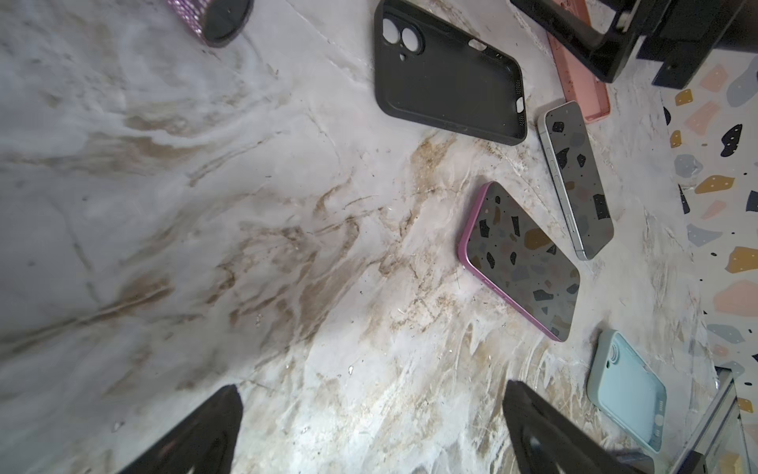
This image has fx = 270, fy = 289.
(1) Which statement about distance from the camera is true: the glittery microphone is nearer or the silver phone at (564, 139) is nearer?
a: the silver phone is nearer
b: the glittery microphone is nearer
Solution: b
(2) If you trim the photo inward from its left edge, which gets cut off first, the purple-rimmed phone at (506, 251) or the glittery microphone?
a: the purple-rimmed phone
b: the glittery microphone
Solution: b
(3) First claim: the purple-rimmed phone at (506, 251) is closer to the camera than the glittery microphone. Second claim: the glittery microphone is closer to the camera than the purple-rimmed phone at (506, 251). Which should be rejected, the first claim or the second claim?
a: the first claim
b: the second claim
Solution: a
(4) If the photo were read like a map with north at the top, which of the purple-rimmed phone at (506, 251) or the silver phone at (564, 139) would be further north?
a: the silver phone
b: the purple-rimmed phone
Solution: a
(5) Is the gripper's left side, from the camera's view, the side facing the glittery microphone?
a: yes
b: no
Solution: a
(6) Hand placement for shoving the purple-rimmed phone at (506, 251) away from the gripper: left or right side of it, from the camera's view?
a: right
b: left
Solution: b
